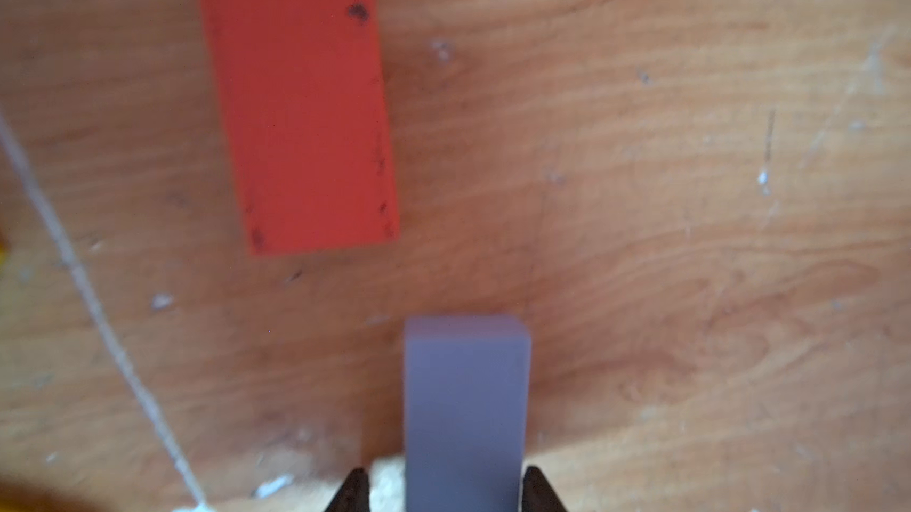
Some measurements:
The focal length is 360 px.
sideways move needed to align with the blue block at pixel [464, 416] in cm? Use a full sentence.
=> Relative to the jaws, the side-to-side position of the blue block at pixel [464, 416] is 0.4 centimeters to the right.
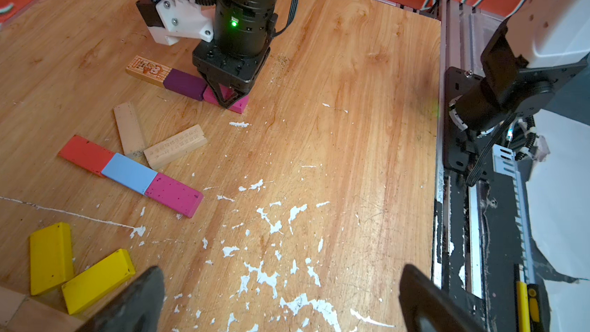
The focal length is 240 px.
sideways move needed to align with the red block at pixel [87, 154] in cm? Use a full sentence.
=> Relative to the jaws, the side-to-side position of the red block at pixel [87, 154] is 24.2 centimeters to the left.
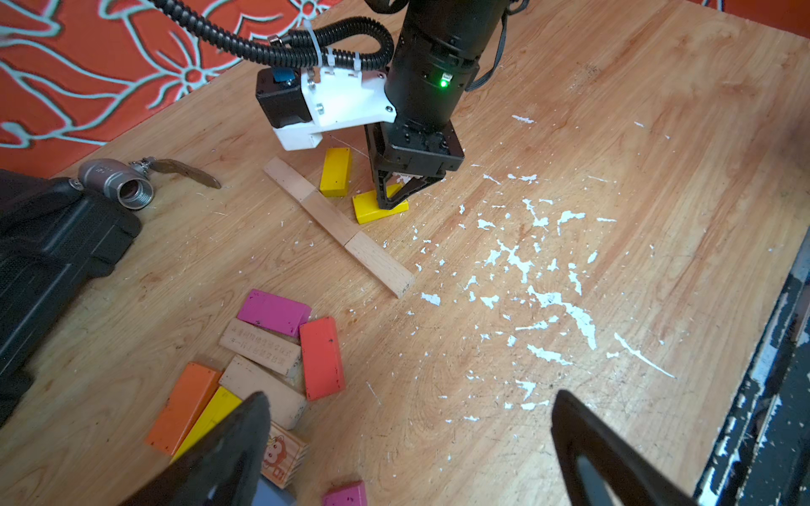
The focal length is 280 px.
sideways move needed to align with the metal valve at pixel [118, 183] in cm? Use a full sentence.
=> Relative to the jaws, the side-to-side position of the metal valve at pixel [118, 183] is 32.3 centimeters to the left.
